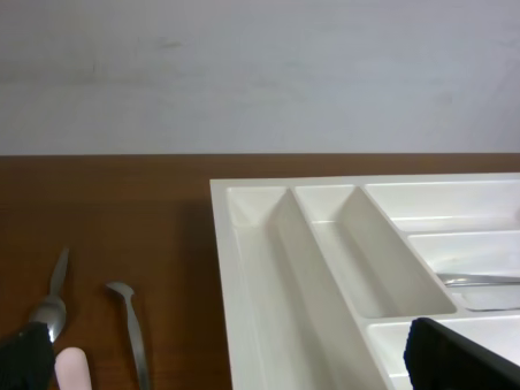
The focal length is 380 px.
**Side offset from my fingertips to the spoon at pixel (117, 287)?**
Left: 4.2 inches

**What is the depth gap between the gripper fingertips and the spoon at pixel (117, 287), along the approach direction only?**
8.2 inches

